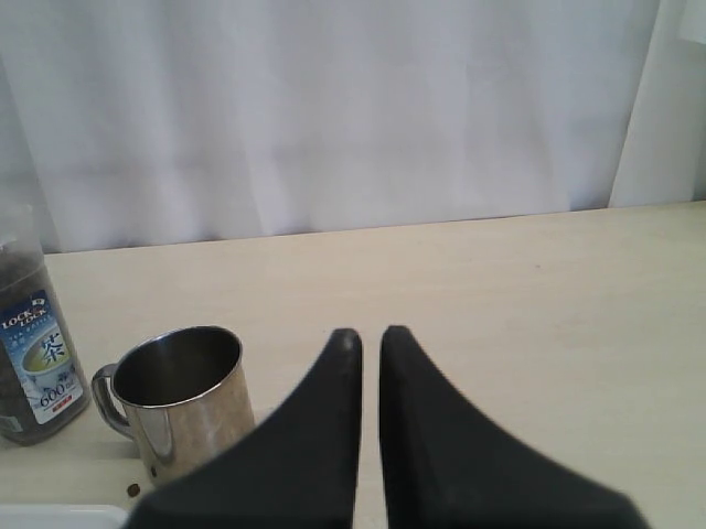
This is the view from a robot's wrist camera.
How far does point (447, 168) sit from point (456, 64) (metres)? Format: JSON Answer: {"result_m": 0.122}
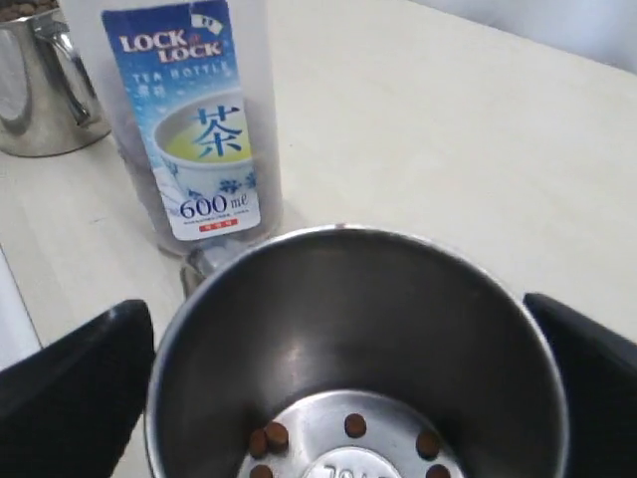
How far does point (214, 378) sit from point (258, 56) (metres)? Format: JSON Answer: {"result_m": 0.111}
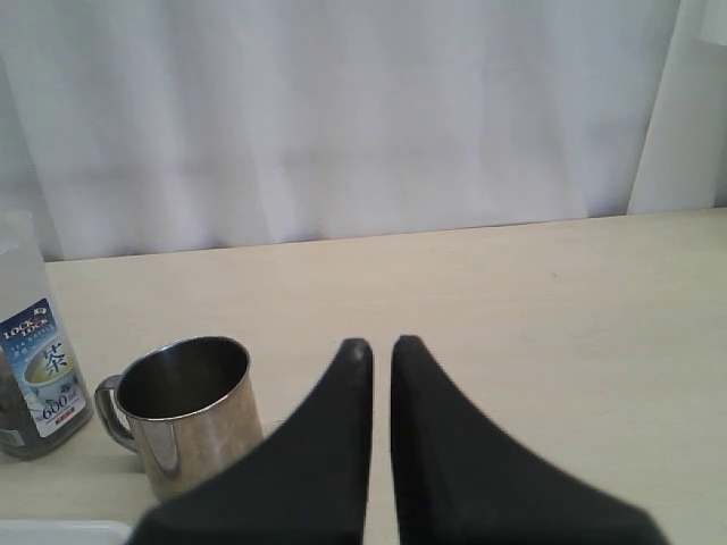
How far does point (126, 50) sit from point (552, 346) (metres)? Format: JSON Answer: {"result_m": 0.536}
